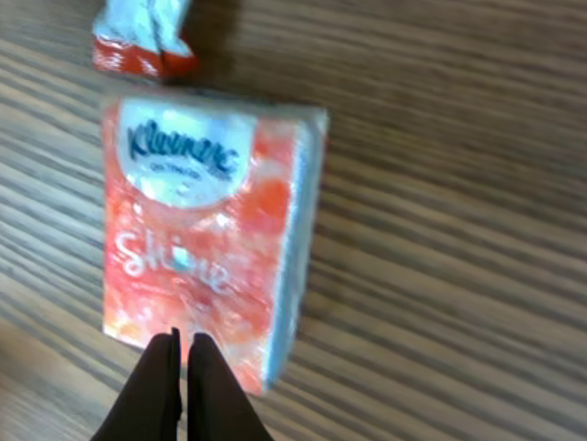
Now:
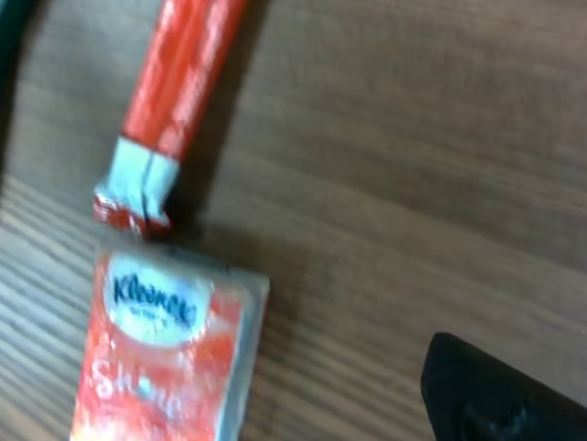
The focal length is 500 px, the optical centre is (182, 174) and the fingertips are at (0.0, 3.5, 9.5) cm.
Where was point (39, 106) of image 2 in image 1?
out of view
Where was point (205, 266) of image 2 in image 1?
[242, 101]
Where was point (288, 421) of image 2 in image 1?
[360, 284]
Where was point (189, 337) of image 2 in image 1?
[230, 190]
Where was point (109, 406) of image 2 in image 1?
[142, 285]
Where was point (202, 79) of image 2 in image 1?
out of view
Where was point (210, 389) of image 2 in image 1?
[262, 251]
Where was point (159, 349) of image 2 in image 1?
[193, 211]
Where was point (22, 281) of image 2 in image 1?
[30, 161]
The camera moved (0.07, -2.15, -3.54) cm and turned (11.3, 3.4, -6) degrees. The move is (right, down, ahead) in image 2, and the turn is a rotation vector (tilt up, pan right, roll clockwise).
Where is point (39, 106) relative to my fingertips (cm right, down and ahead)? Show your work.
In image 1: out of view, so can't triangulate
Estimated depth ≈ 20.2 cm
Right of the camera = (x - centre x) · depth / focal length = (39 - 182) · 20.2 / 500 = -5.8 cm
Down from the camera = (y - centre y) · depth / focal length = (106 - 174) · 20.2 / 500 = -2.7 cm
From the fingertips = (right, down, depth) - fingertips = (-5.8, -2.7, 20.2) - (0.0, 3.5, 9.5) = (-5.8, -6.2, 10.7) cm
If I closed now, would that point be between the fingertips? no
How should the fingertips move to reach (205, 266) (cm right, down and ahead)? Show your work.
In image 1: (242, 101)
Lens distortion: small
Corrected for the turn = (242, 101) rotated by (-11.3, -3.4, 6) degrees = (214, 205)
Parallax in y = 205 - 266 = -61 px
Pixels from centre = 205 - 174 = 31 px
Depth = (focal length · move down - pixels from centre · move ahead) / parallax = (500 · (-2.15) - 31 · (-3.54)) / (-61) = (-1075 - (-109.74)) / (-61) = -965.26 / (-61) = 15.8 cm
Right of the camera = (x - centre x) · depth / focal length = (205 - 182) · 15.8 / 500 = 0.7 cm
Down from the camera = (y - centre y) · depth / focal length = (266 - 174) · 15.8 / 500 = 2.9 cm
From the fingertips = (right, down, depth) - fingertips = (0.7, 2.9, 15.8) - (0.0, 3.5, 9.5) = (0.7, -0.6, 6.3) cm
If I closed now, would that point be between the fingertips? no
